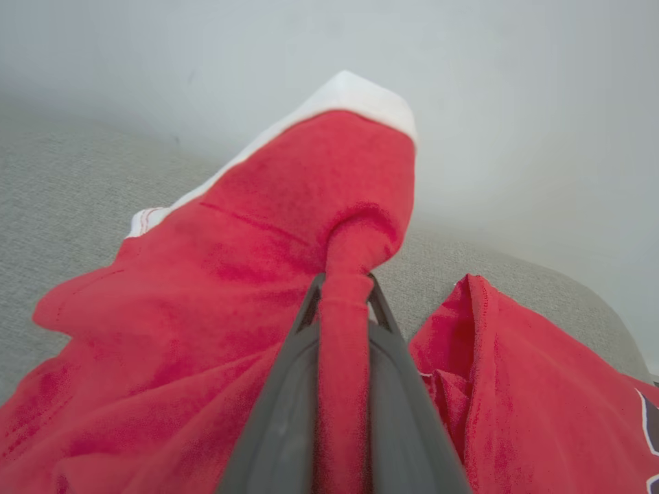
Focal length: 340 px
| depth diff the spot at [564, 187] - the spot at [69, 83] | -0.066 meters |
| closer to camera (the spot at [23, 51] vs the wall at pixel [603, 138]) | The wall at pixel [603, 138] |
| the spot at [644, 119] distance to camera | 0.303 meters |
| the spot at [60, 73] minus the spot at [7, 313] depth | 0.253 meters |
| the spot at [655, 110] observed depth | 0.295 meters |
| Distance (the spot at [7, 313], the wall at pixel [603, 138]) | 0.493 meters |
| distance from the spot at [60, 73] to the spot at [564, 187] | 0.613 meters |
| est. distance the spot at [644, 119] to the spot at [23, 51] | 0.686 meters |
